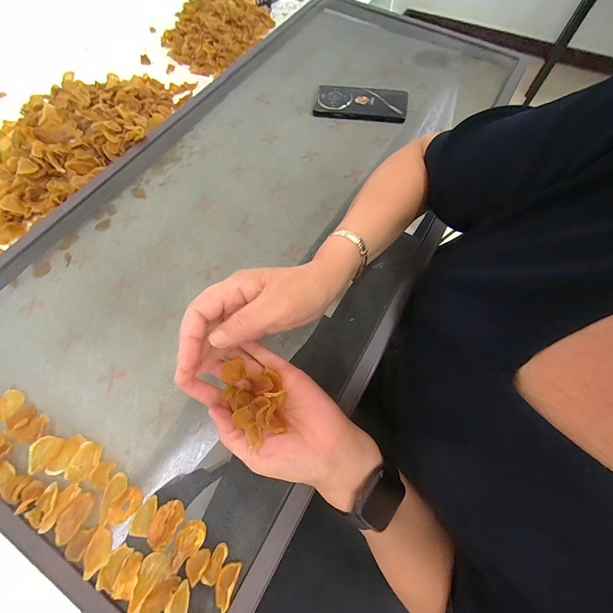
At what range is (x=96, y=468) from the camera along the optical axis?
0.901ft

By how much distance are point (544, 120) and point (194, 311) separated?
0.320m

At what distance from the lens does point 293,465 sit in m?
0.215

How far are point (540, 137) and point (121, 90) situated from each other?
62.1cm

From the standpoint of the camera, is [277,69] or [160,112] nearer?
[160,112]

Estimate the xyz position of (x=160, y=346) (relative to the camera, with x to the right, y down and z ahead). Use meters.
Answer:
(-0.181, 0.049, 0.336)

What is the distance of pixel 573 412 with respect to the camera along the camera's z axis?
0.518 feet

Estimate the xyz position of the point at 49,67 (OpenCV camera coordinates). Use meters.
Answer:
(-0.707, -0.659, 0.747)

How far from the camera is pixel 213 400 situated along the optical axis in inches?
9.65

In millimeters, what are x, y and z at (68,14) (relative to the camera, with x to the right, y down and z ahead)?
(-637, -783, 727)

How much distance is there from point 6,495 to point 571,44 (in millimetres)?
2033

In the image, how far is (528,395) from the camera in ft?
0.598

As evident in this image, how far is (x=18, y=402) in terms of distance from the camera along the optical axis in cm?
29.3

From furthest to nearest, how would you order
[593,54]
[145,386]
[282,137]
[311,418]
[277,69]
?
1. [593,54]
2. [277,69]
3. [282,137]
4. [145,386]
5. [311,418]

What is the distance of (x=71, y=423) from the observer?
11.99 inches

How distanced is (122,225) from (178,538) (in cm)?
40.7

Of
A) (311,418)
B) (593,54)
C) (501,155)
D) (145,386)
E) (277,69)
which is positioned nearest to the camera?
(311,418)

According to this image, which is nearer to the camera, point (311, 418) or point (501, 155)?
point (311, 418)

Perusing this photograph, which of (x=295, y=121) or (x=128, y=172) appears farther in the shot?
(x=295, y=121)

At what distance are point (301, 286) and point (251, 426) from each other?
126 millimetres

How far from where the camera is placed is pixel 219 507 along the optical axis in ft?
0.871

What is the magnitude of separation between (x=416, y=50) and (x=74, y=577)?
3.024 feet

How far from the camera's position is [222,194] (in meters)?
0.432
